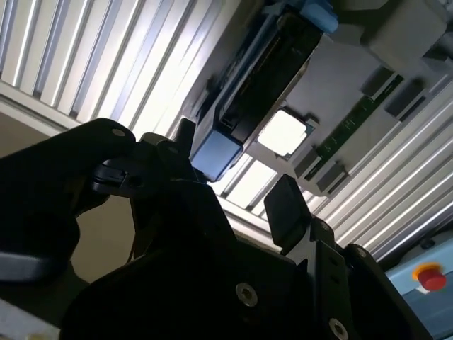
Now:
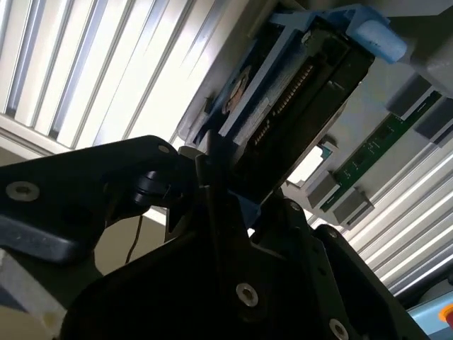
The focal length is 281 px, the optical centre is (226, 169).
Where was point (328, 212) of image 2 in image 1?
[311, 181]
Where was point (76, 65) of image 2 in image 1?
[94, 54]
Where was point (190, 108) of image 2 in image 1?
[193, 89]
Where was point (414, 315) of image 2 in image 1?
[391, 276]
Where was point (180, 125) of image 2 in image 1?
[184, 104]
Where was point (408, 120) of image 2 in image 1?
[377, 99]
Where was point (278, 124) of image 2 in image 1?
[260, 88]
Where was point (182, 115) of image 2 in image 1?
[185, 96]
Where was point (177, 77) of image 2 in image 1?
[181, 64]
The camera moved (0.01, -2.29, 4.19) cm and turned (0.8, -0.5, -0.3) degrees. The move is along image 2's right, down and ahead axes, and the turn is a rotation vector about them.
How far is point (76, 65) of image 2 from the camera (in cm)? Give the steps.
In image 1: (94, 54)
Lens distortion: small
With the camera's turn undone = (94, 54) rotated by (-0.8, 0.5, 0.3) degrees = (98, 58)
Parallax in x = 98 - 76 = 22 px
Pixels from centre = 98 - 226 = -128 px
Depth = (focal length * move right - pixels from centre * move ahead) / parallax = (281 * 0.01 - (-128) * 4.19) / 22 = (2.81 - (-536.32)) / 22 = 539.13 / 22 = 24.5 cm
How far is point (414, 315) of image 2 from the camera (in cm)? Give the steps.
In image 1: (391, 276)
Lens distortion: small
With the camera's turn undone = (391, 276) rotated by (-0.8, 0.5, 0.3) degrees = (395, 282)
Parallax in y = 282 - 315 = -33 px
Pixels from centre = 282 - 169 = 113 px
Depth = (focal length * move down - pixels from centre * move ahead) / parallax = (281 * (-2.29) - 113 * 4.19) / (-33) = (-643.49 - 473.47) / (-33) = -1116.96 / (-33) = 33.8 cm
